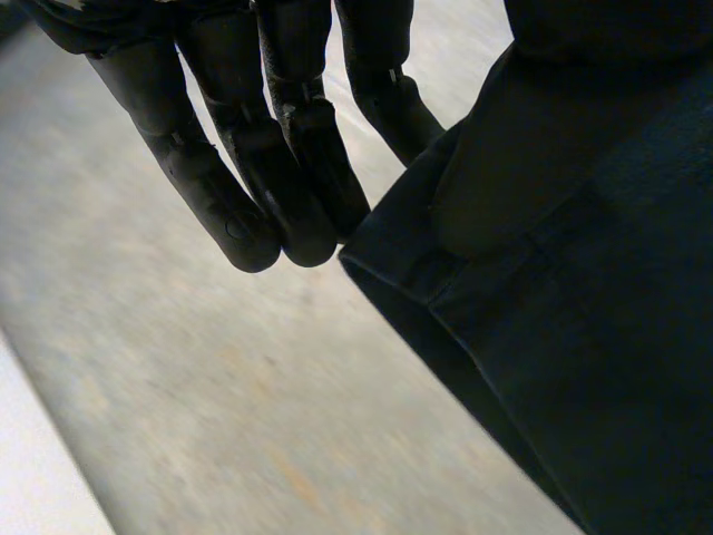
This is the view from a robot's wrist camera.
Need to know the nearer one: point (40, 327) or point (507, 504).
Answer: point (507, 504)
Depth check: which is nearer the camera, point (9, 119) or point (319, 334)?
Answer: point (319, 334)
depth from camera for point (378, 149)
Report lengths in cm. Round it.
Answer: 68
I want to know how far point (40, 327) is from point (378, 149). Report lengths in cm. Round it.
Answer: 58
